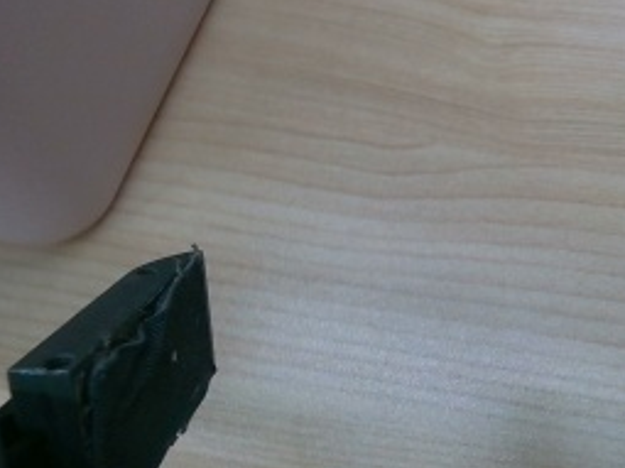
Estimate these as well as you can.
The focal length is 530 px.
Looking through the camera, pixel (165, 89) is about 188 mm away.
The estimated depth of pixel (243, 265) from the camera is 158 mm.
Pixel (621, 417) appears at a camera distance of 124 mm.
